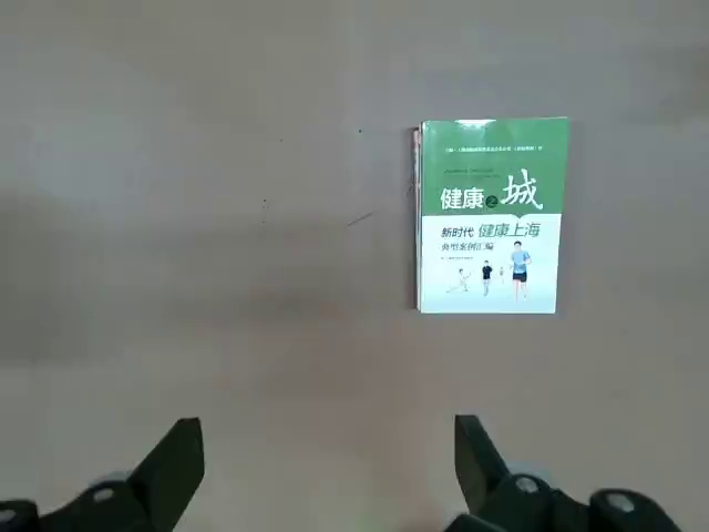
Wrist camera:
(1) Looking at the green-and-white book, how wide is it?
Options: 0.107 m | 0.180 m | 0.302 m
Solution: 0.180 m
